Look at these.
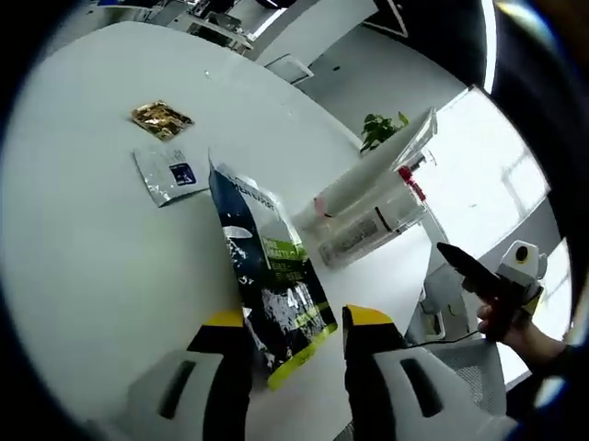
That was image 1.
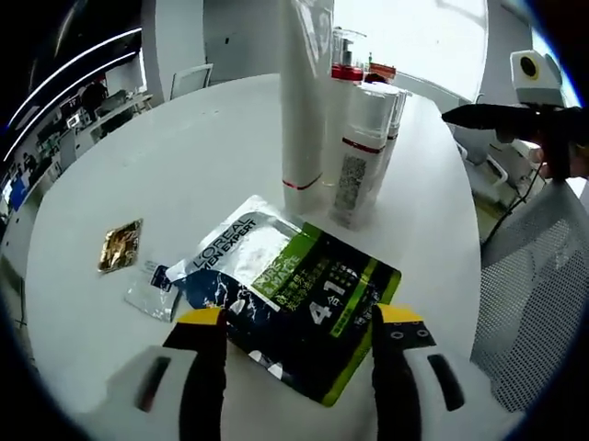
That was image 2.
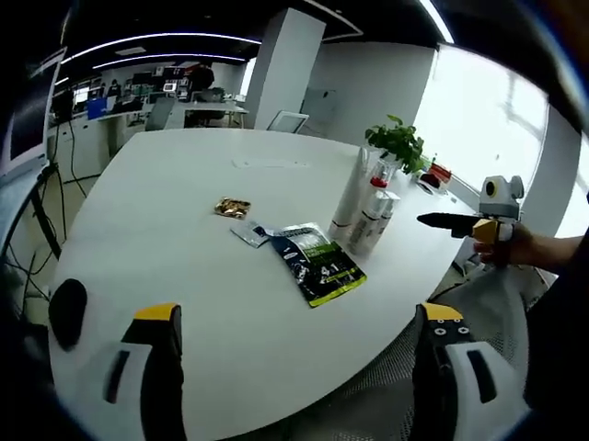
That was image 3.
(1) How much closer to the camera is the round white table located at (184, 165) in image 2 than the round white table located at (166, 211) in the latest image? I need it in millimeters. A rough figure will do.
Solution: 66
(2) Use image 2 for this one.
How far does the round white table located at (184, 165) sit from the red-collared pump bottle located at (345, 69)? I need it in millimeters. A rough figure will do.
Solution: 249
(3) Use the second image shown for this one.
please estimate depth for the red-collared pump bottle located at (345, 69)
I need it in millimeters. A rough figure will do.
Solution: 125
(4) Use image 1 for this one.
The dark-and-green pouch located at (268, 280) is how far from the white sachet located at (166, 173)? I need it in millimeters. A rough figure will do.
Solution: 123
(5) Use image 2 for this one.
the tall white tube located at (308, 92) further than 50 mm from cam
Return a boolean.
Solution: true
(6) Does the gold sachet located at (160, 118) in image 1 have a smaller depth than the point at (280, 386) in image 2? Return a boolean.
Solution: false
